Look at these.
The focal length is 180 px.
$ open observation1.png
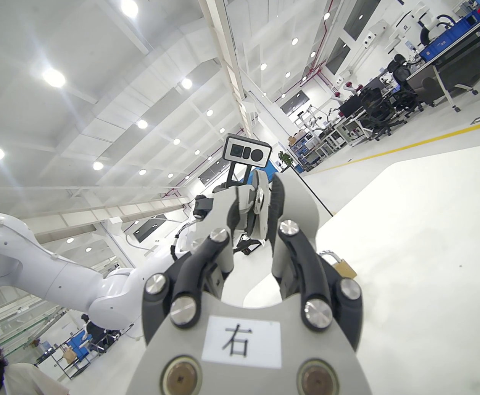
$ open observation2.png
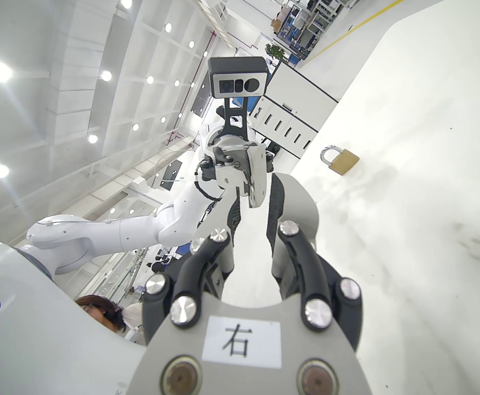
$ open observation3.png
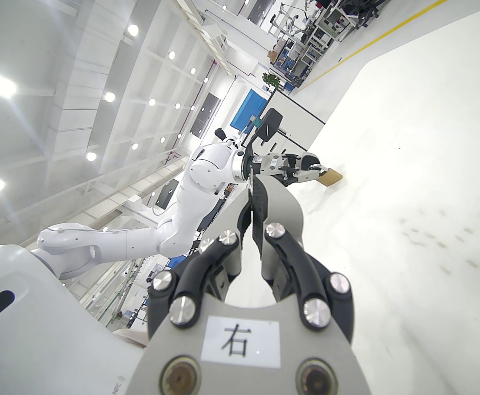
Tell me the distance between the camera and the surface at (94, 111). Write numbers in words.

ten feet

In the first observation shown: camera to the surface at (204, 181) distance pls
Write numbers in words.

twenty feet

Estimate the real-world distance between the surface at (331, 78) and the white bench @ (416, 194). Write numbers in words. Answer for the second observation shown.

eleven feet

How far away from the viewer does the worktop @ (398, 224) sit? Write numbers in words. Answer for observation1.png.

one foot

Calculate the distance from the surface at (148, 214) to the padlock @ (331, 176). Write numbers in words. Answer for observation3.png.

eighteen feet

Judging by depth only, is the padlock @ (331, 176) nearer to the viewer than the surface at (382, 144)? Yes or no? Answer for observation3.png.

no

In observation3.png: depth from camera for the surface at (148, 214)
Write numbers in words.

seventeen feet

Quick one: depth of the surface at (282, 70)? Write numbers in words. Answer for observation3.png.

fifteen feet

